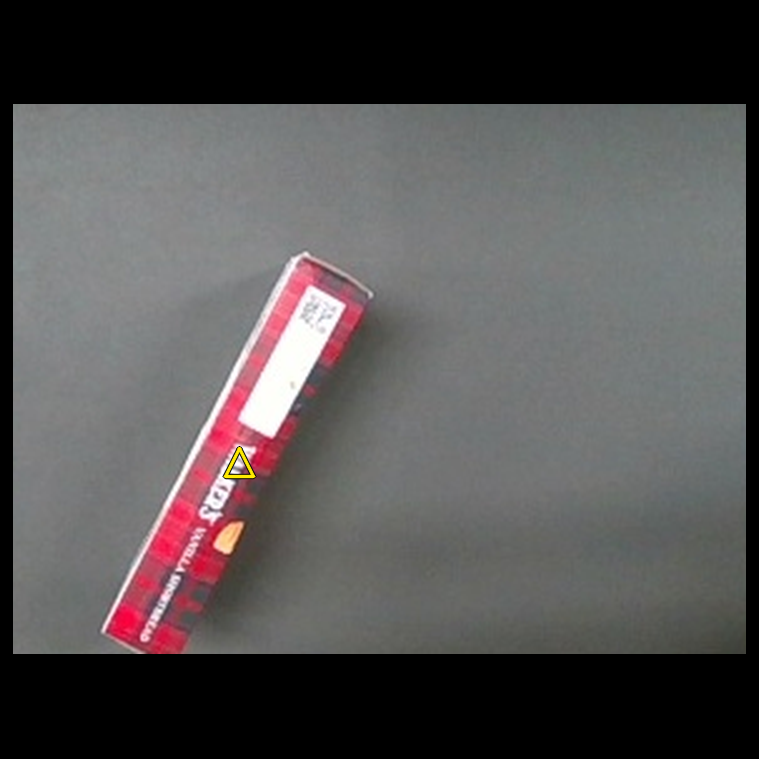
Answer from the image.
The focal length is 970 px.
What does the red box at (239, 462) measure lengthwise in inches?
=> 9 inches
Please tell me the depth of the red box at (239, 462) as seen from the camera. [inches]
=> 19 inches
